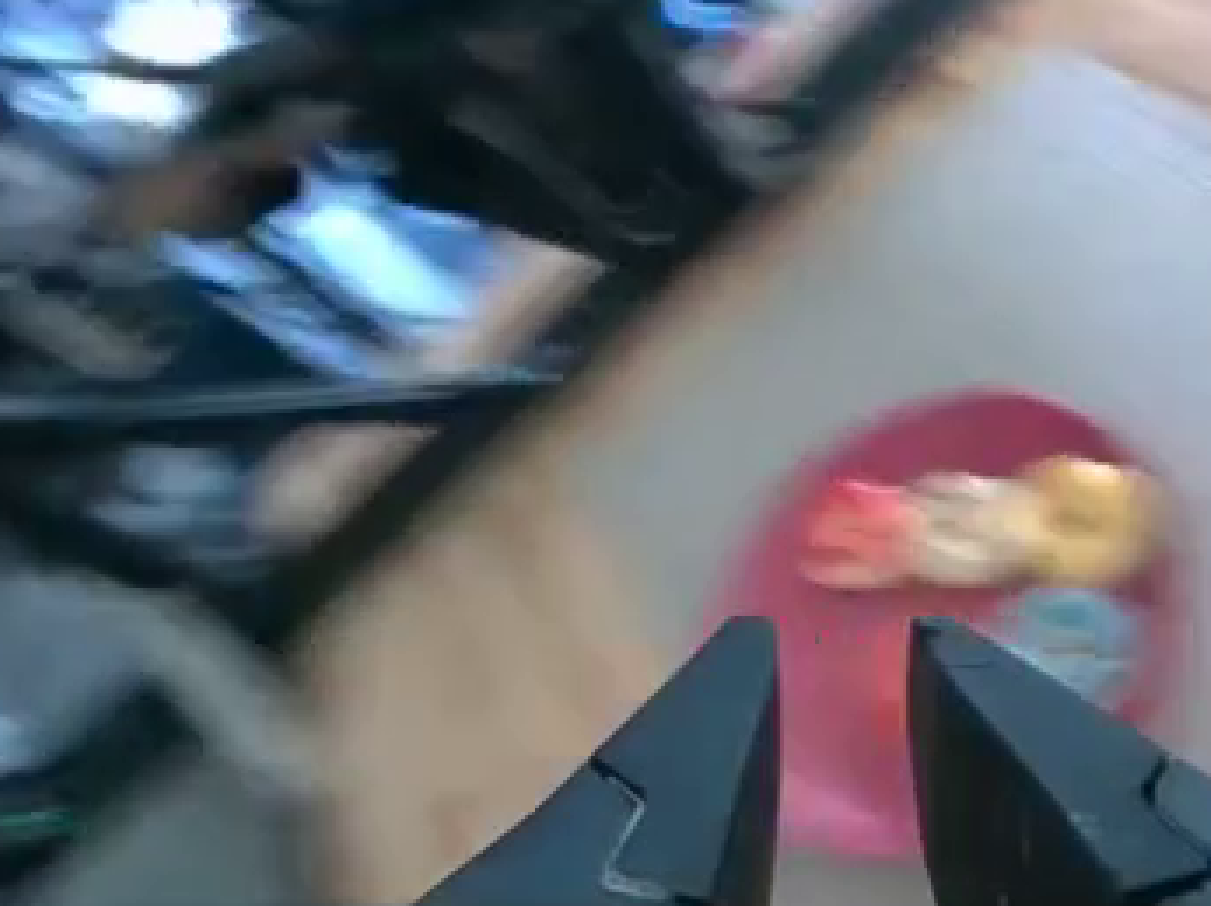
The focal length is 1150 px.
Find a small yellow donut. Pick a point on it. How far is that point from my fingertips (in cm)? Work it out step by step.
Where the fingertips would meet: pixel (868, 685), depth: about 10.9 cm
Small yellow donut: pixel (1090, 540), depth: about 41.7 cm
Ahead = object depth - fingertip depth = 41.7 - 10.9 = 30.8 cm
Right of the fingertips: about 11.1 cm
Down from the fingertips: about 0.0 cm
Total distance = sqrt(ahead^2 + right^2 + down^2) = sqrt(30.8^2 + 11.1^2 + 0.0^2) = 32.7 cm
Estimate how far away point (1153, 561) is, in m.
0.42
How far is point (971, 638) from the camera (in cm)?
10.0
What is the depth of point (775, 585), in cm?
50.0
